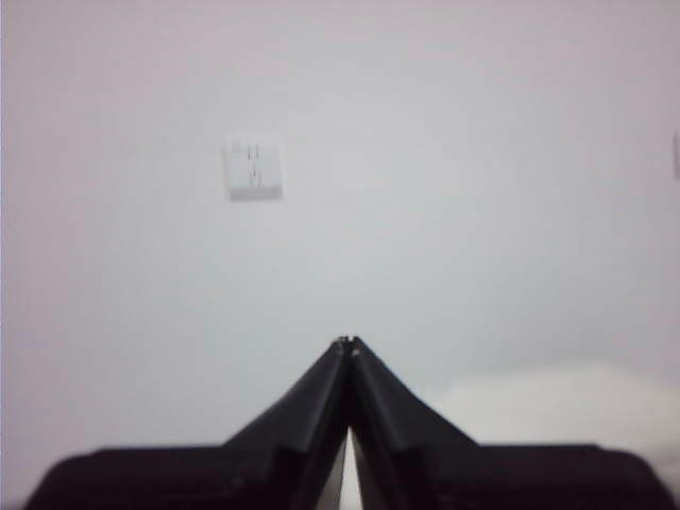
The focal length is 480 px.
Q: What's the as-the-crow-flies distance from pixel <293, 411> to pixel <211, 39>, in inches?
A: It's about 30.9 inches.
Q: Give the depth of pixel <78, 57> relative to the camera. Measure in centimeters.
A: Somewhere near 71.6 centimeters.
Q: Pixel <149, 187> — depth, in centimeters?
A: Pixel <149, 187> sits about 75.0 centimeters away.
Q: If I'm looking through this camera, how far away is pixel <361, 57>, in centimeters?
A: It's about 81.2 centimeters away.
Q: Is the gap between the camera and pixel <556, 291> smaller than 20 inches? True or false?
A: False.
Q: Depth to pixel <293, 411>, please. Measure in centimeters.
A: Depth: 9.0 centimeters.
